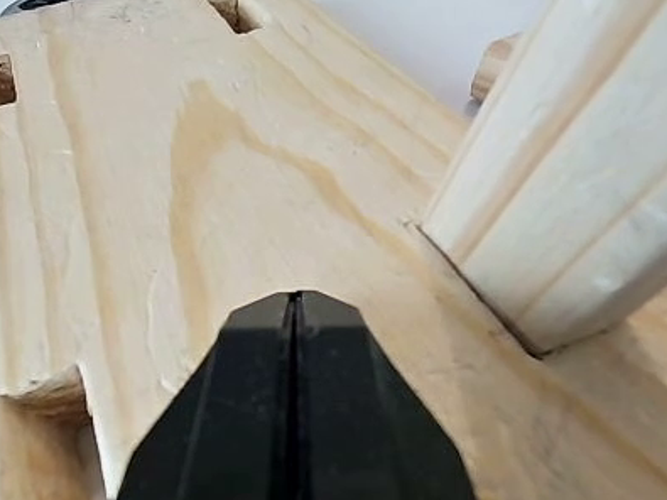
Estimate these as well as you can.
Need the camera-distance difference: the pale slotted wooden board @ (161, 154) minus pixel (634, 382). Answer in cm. 4.6 cm.
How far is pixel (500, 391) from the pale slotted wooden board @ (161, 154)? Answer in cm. 10.3 cm.
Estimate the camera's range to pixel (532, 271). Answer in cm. 9.1 cm.
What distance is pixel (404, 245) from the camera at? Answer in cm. 11.4 cm.
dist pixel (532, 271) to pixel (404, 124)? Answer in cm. 6.7 cm.
